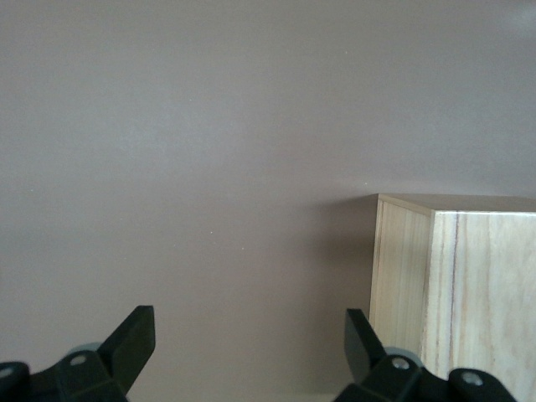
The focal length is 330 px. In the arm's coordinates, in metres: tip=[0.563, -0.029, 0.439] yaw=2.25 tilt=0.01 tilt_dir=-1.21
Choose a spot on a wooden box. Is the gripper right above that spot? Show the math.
Wooden box: at (453, 299)
Spot straight below the gripper: (266, 217)
Offset right in the picture ≈ 0.238 m
Offset up in the picture ≈ -0.081 m
Picture right, in the arm's axes = (cos(yaw), sin(yaw)) = (cos(2.25), sin(2.25)) = (-0.628, 0.778)
Picture up, in the arm's axes = (-sin(yaw), cos(yaw)) = (-0.778, -0.628)
Move = offset right · picture right + offset up · picture up = 0.238 · (-0.628, 0.778) + (-0.081) · (-0.778, -0.628) = (-0.086, 0.236) m
Goal = tip + move = (0.563, -0.029) + (-0.086, 0.236) = (0.477, 0.207) m
Length of the move = √((-0.086)² + 0.236²) = 0.251 m
Lined up (within 0.02 m)? 0.251 ≥ 0.02, so no
